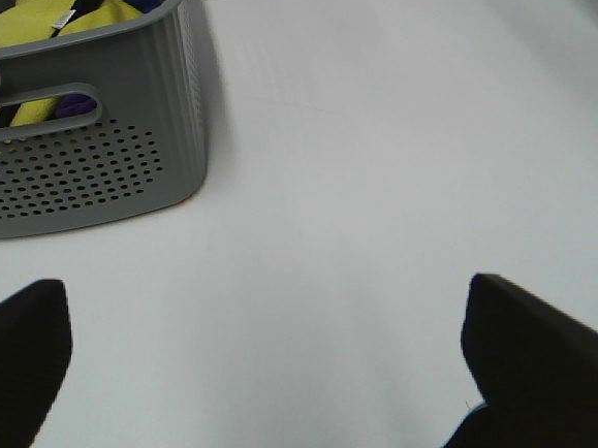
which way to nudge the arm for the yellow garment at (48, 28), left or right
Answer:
For the yellow garment at (48, 28), it's left.
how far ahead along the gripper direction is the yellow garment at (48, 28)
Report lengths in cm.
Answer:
About 36.8 cm, forward only.
